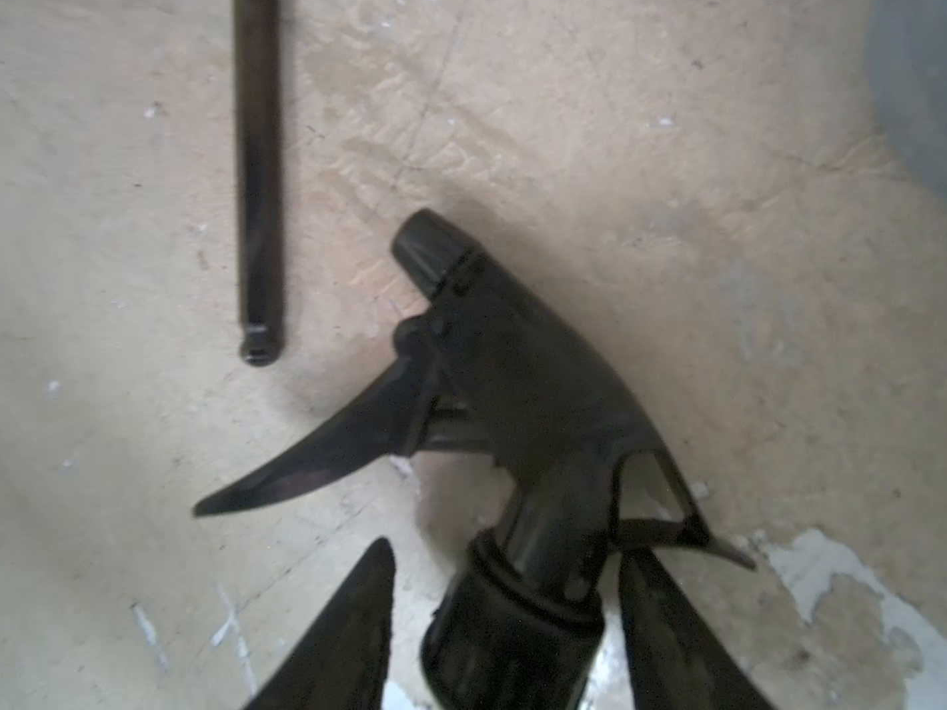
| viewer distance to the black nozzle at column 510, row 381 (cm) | 8.7 |
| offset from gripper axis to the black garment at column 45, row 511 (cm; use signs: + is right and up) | Not in the image. |
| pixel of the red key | Not in frame. |
